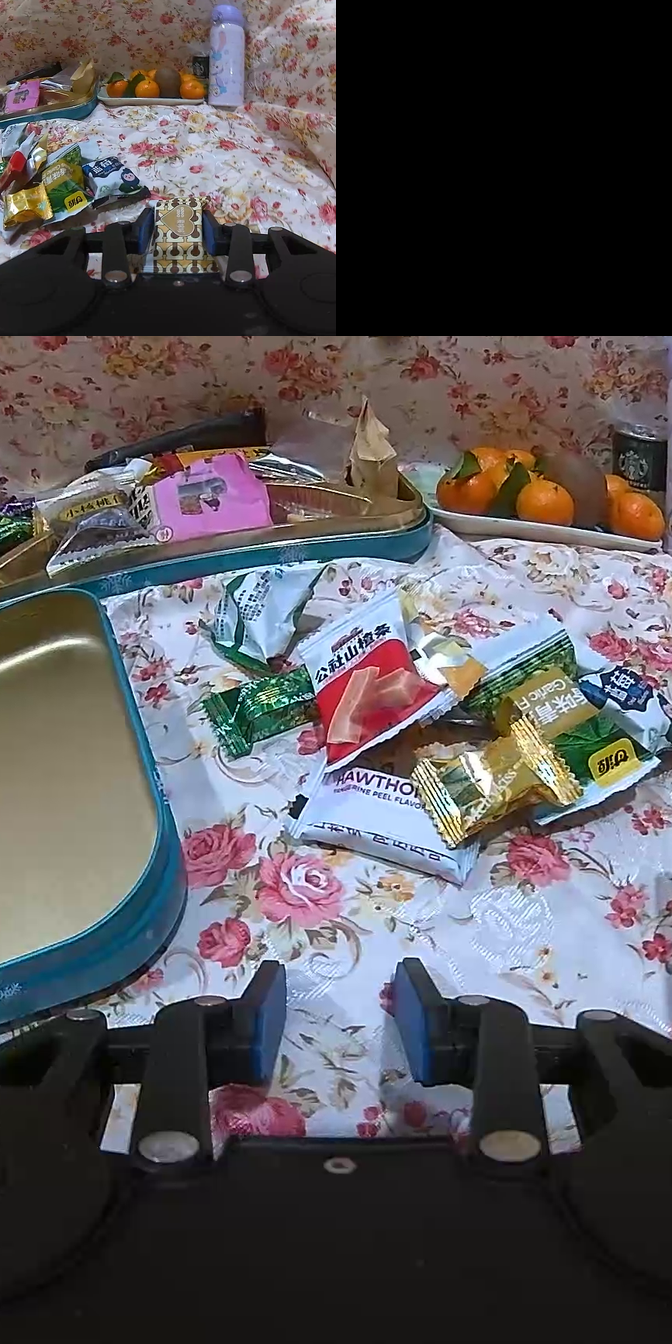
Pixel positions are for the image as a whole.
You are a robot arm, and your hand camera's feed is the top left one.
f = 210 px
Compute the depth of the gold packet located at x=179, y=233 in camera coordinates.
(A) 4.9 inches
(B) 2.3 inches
A

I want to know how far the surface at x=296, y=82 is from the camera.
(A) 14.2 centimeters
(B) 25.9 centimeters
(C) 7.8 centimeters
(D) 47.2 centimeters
B

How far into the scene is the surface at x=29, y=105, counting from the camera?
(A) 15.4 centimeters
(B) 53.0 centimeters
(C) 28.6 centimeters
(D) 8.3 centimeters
C

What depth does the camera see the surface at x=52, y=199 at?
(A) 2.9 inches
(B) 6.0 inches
B

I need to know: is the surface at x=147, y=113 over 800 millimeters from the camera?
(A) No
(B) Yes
A

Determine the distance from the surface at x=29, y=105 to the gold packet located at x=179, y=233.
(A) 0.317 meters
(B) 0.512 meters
A

